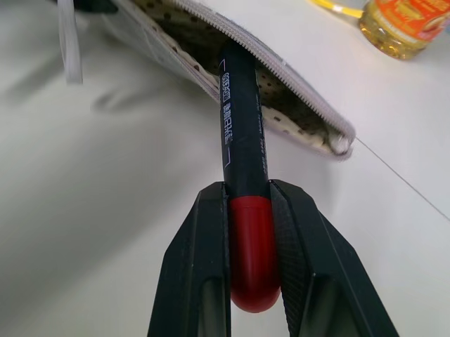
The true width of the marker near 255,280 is 1.5 centimeters.
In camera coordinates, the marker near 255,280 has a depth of 7.6 centimeters.
